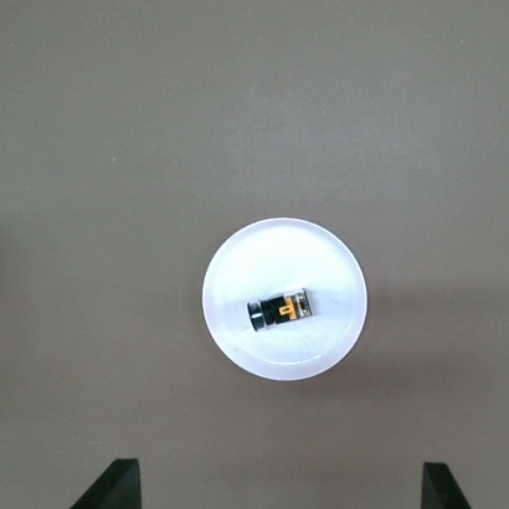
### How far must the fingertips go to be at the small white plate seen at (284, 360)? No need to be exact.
Around 40 centimeters, I'd say.

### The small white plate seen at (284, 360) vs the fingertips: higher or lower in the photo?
The small white plate seen at (284, 360) is higher in the photo.

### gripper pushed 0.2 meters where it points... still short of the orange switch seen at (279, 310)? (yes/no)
yes

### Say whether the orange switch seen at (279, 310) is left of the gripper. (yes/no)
yes

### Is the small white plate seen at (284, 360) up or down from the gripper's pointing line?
Move the gripper down.

